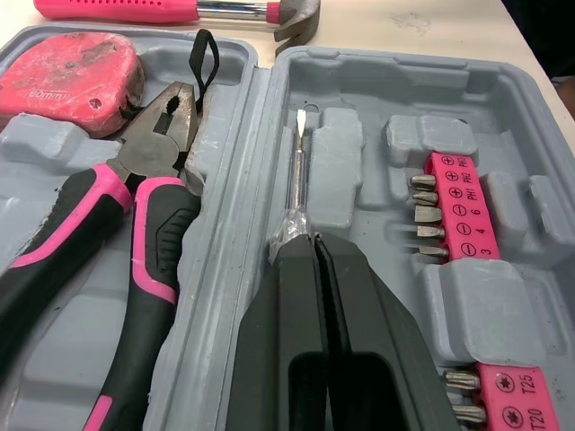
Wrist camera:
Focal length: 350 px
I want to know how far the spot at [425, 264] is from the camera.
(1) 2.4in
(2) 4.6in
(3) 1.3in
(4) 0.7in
(2)
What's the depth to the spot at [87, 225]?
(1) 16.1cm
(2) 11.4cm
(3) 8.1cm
(2)
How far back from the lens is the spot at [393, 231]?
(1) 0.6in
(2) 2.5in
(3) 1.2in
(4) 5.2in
(4)
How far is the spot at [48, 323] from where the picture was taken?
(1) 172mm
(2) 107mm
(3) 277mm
(2)
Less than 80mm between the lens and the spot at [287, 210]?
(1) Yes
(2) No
(2)
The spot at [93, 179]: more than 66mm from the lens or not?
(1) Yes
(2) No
(1)
